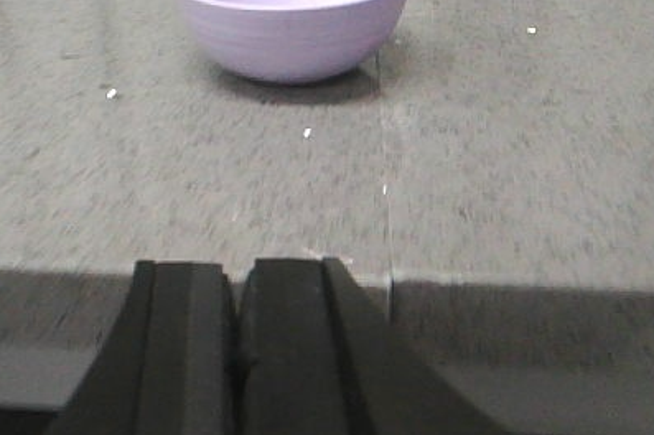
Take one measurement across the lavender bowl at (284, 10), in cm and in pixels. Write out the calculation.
Physical size: about 11.4 cm
Endpoints: (183, 10), (401, 10)
Size in pixels = 401 - 183 = 218 px
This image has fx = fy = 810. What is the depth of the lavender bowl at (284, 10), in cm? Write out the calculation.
Distance from the camera = focal length * physical size / size in pixels = 810 * 11.4 / 218 = 42.4 cm
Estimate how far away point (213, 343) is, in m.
0.095
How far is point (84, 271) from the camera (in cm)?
31.2
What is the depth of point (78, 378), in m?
0.345
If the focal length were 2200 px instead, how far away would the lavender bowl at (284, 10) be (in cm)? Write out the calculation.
Distance from the camera = focal length * physical size / size in pixels = 2200 * 11.4 / 218 = 115.0 cm
